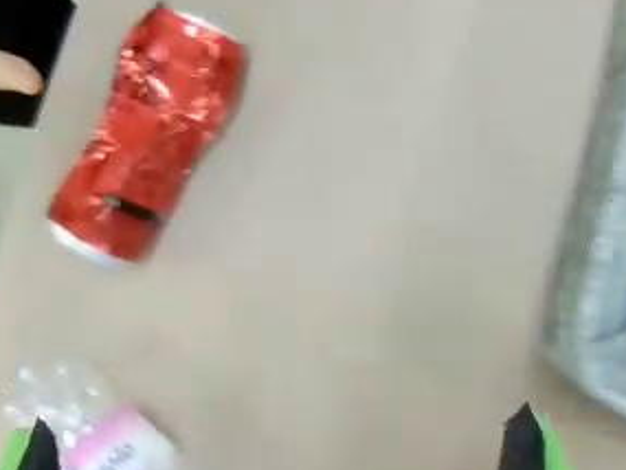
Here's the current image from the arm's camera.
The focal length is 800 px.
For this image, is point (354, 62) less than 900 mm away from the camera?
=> Yes
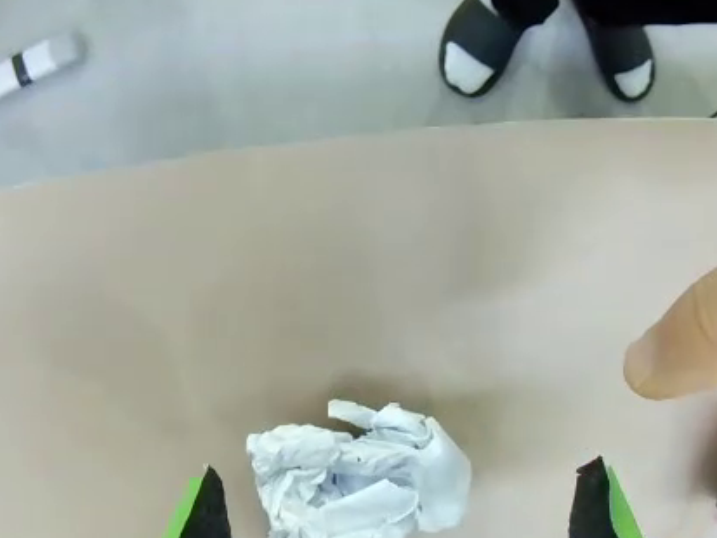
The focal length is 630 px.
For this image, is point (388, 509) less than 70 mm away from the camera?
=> No
